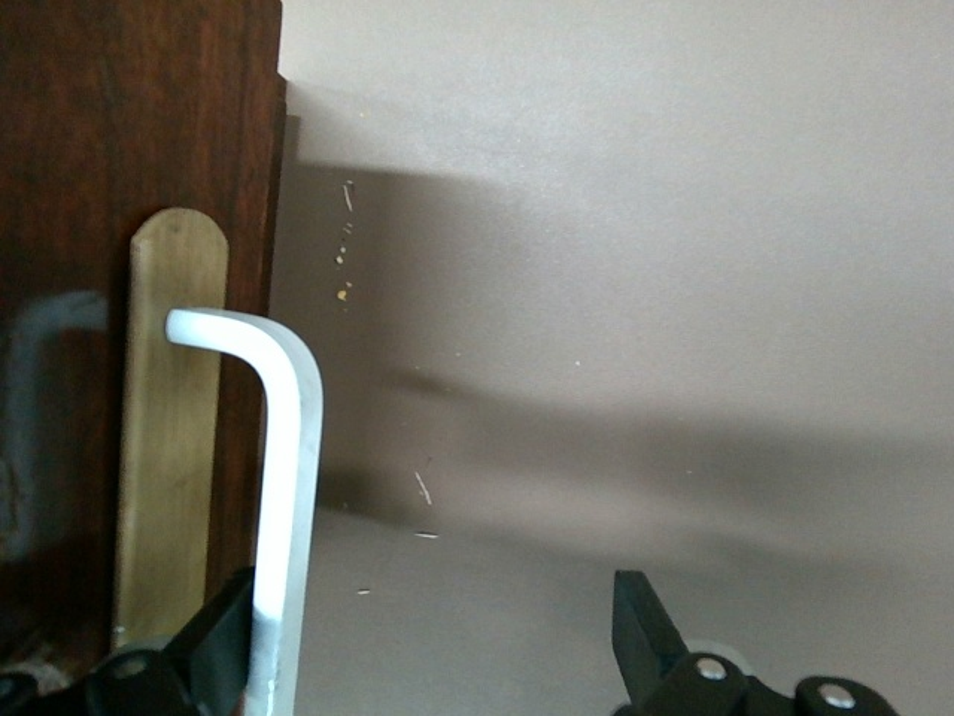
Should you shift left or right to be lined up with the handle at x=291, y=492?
left
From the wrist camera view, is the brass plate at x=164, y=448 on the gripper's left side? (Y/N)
Y
